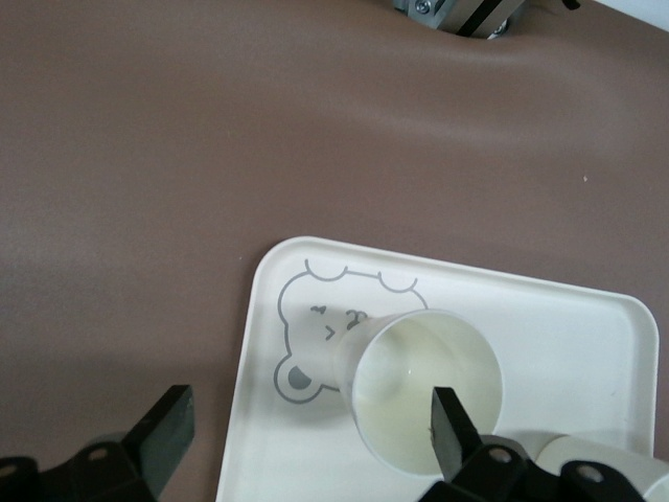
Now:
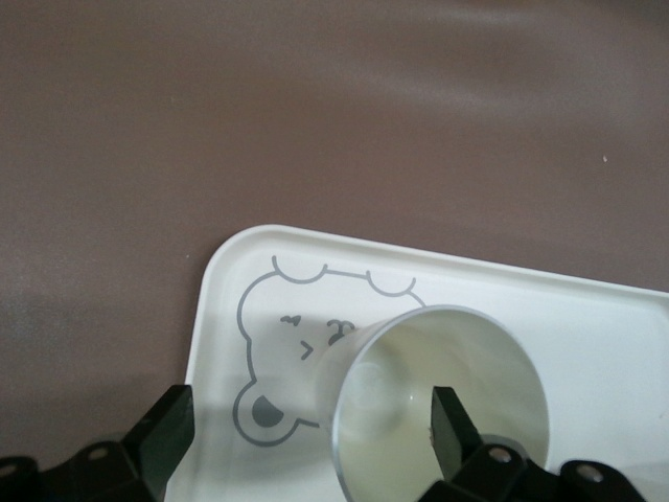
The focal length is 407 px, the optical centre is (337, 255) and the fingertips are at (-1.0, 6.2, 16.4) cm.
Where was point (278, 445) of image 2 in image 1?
[307, 402]
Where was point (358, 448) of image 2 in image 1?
[368, 408]
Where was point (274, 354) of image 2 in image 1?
[305, 335]
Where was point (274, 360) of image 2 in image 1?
[305, 339]
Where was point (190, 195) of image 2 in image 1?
[242, 210]
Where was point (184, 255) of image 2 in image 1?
[237, 257]
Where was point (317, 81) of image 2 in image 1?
[342, 114]
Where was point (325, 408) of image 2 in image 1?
[344, 378]
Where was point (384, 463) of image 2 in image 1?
[387, 419]
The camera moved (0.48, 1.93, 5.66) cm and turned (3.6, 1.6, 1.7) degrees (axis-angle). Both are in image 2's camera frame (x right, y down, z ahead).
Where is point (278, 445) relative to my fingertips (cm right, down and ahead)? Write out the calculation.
In image 1: (307, 402)
Lens distortion: small
Corrected for the turn = (307, 402) rotated by (-3.6, -1.6, -1.7) degrees = (300, 433)
Parallax in x = 300 - 278 = 22 px
Pixels from centre = 300 - 337 = -37 px
Depth = (focal length * move right - pixels from centre * move ahead) / parallax = (407 * 0.48 - (-37) * 5.66) / 22 = (195.36 - (-209.42)) / 22 = 404.78 / 22 = 18.4 cm
Right of the camera = (x - centre x) * depth / focal length = (278 - 337) * 18.4 / 407 = -2.7 cm
Down from the camera = (y - centre y) * depth / focal length = (445 - 255) * 18.4 / 407 = 8.6 cm
From the fingertips = (right, down, depth) - fingertips = (-2.7, 8.6, 18.4) - (-1.0, 6.2, 16.4) = (-1.7, 2.4, 2.0) cm
Between the fingers? no
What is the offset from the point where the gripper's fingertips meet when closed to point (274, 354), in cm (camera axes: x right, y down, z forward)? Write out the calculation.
In image 1: (305, 335)
Lens distortion: small
Corrected for the turn = (305, 335) rotated by (-3.6, -1.6, -1.7) degrees = (296, 363)
Parallax in x = 296 - 274 = 22 px
Pixels from centre = 296 - 337 = -41 px
Depth = (focal length * move right - pixels from centre * move ahead) / parallax = (407 * 0.48 - (-41) * 5.66) / 22 = (195.36 - (-232.06)) / 22 = 427.42 / 22 = 19.4 cm
Right of the camera = (x - centre x) * depth / focal length = (274 - 337) * 19.4 / 407 = -3.0 cm
Down from the camera = (y - centre y) * depth / focal length = (354 - 255) * 19.4 / 407 = 4.7 cm
From the fingertips = (right, down, depth) - fingertips = (-3.0, 4.7, 19.4) - (-1.0, 6.2, 16.4) = (-2.0, -1.5, 3.0) cm
Between the fingers? no
